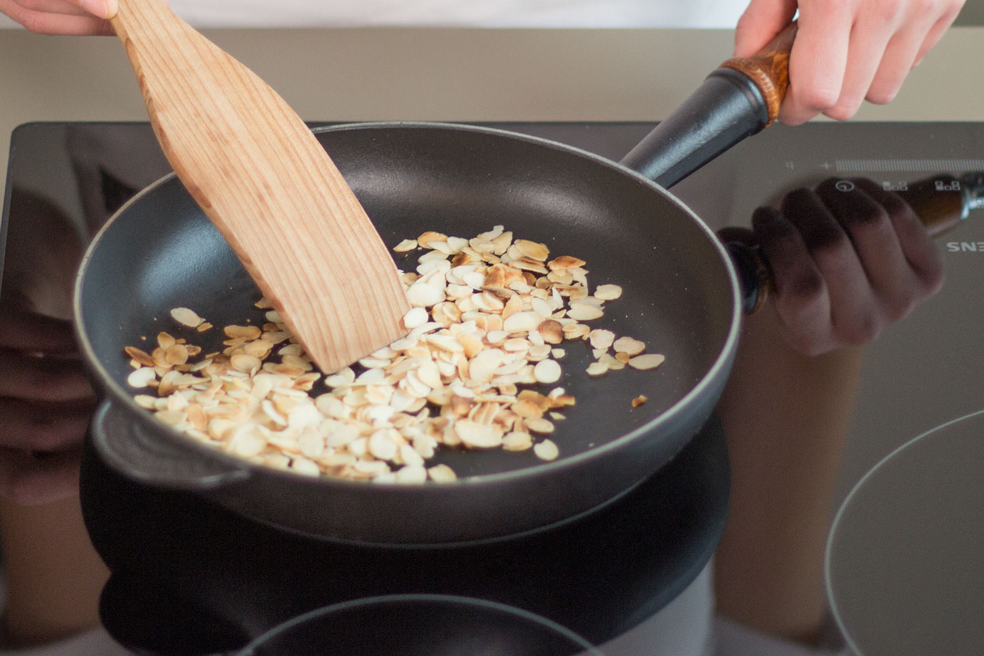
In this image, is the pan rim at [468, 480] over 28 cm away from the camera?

Yes.

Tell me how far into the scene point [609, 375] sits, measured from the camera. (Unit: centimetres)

About 64.7 cm.

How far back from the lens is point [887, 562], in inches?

About 22.2 in.

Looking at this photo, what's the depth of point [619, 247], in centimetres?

About 70.9 cm.

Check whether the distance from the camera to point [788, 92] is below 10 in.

No.

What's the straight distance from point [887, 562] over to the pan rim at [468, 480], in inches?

About 6.3 in.

